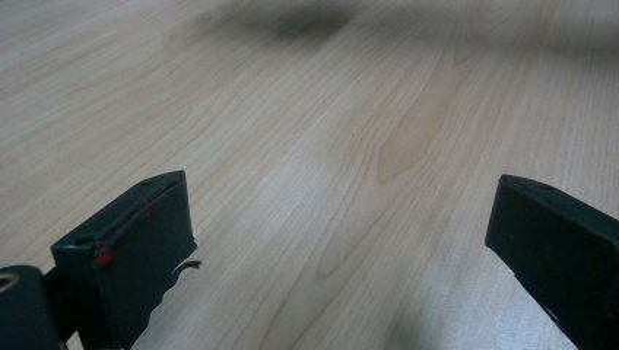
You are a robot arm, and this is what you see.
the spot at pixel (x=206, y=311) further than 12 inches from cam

no

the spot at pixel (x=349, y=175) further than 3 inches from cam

yes

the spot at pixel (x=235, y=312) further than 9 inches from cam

no

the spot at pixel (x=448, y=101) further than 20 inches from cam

no

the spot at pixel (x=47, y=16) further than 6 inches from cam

yes

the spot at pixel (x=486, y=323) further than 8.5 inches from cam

no

